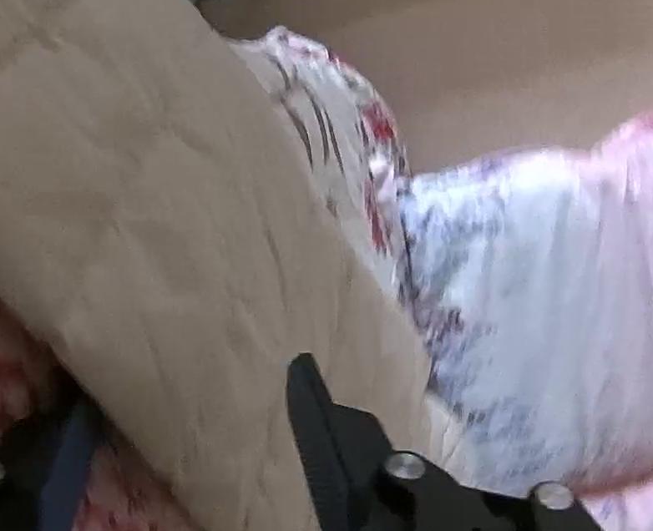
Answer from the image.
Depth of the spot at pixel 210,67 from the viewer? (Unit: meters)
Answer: 0.151 meters
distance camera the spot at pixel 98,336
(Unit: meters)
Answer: 0.097 meters
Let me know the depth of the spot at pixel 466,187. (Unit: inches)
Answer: 18.4 inches
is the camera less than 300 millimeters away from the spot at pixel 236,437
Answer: yes
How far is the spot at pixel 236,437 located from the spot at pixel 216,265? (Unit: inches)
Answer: 1.9 inches
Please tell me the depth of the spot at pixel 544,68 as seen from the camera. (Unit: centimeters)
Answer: 54.2 centimeters
